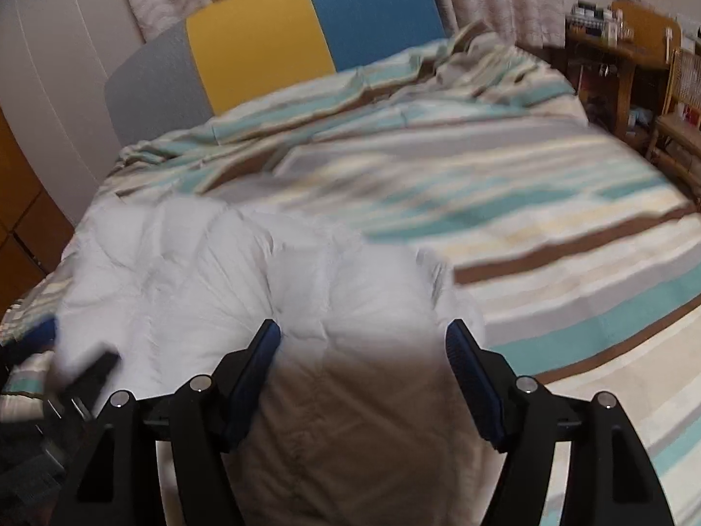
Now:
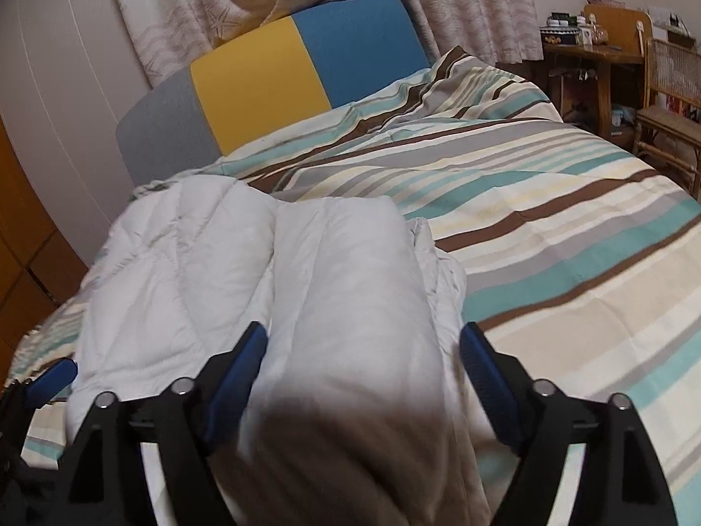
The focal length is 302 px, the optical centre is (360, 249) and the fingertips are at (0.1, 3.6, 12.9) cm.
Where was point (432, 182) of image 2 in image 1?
[454, 188]
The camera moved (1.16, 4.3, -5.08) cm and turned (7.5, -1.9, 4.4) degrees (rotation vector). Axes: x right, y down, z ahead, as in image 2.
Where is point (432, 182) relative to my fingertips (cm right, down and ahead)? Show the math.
Same point in image 1: (454, 188)
Lens distortion: small
With the camera's turn undone = (454, 188) rotated by (-7.5, 1.9, -4.4) degrees = (460, 221)
Shift in y = 221 - 182 = 39 px
Pixels from centre = 221 - 249 = -28 px
Depth = (focal length * move down - pixels from centre * move ahead) / shift = (302 * 4.3 - (-28) * (-5.08)) / 39 = (1298.6 - 142.24) / 39 = 1156.36 / 39 = 29.7 cm
Right of the camera ≈ 7.3 cm
Down from the camera ≈ -6.9 cm
Offset = (right, down, depth) - fingertips = (7.3, -6.9, 29.7) - (0.1, 3.6, 12.9) = (7.2, -10.5, 16.8) cm
Between the fingers? no
